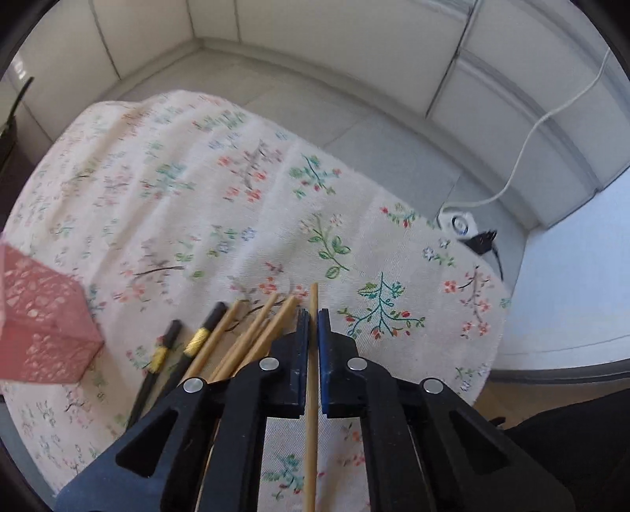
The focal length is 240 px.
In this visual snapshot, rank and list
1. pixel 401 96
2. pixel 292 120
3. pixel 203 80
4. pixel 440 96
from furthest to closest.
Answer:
1. pixel 203 80
2. pixel 292 120
3. pixel 401 96
4. pixel 440 96

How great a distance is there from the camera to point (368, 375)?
0.242ft

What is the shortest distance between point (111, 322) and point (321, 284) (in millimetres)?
167

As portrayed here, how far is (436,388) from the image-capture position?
64mm

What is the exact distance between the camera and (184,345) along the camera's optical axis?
13.5 cm

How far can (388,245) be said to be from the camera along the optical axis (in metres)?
0.165

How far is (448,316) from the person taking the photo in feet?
0.489

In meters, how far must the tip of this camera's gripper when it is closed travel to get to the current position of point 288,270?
0.041

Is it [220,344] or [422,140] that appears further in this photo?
[422,140]

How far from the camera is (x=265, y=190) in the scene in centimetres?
17.5

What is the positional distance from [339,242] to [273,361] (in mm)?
101

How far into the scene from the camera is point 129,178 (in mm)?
176

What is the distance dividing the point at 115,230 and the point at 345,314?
0.201 m

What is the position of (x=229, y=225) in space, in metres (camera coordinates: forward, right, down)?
(0.164, -0.060, -0.022)

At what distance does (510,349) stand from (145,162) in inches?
24.48

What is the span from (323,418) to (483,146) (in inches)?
23.60

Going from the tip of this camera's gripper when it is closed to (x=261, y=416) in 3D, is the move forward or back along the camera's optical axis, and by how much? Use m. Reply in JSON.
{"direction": "back", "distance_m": 0.071}

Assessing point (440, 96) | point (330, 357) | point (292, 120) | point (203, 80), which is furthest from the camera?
point (203, 80)

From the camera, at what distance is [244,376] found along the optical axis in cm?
7.2

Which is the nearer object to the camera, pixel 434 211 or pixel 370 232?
pixel 370 232

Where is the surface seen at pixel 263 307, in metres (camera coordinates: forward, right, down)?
(0.145, -0.031, 0.031)

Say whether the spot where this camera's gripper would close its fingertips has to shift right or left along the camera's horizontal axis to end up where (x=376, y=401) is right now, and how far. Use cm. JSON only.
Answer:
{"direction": "right", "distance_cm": 1.8}

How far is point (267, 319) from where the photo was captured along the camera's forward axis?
0.143 m

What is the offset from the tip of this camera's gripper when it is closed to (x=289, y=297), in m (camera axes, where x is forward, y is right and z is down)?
(0.018, -0.016, -0.010)

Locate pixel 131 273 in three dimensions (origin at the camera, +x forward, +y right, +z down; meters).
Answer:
(0.147, -0.140, 0.012)

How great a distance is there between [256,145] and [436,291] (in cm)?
18.4

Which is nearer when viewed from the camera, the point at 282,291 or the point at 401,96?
the point at 282,291
